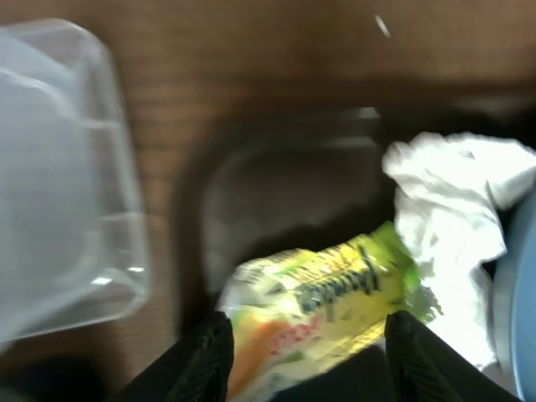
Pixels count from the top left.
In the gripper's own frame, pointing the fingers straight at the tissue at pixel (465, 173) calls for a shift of 6.0 centimetres right and 2.2 centimetres up.
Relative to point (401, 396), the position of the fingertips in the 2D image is higher.
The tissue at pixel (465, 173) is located 8.4 centimetres from the end effector's fingertips.
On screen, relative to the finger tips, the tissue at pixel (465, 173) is higher.
